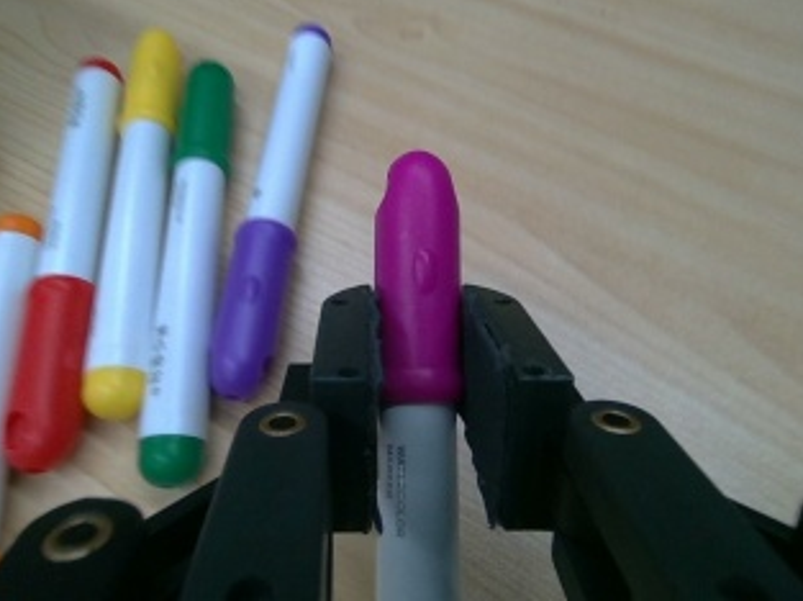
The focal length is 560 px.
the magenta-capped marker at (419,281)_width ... 0.016 m
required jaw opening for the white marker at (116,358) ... 0.013 m
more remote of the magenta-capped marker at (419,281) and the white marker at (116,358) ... The white marker
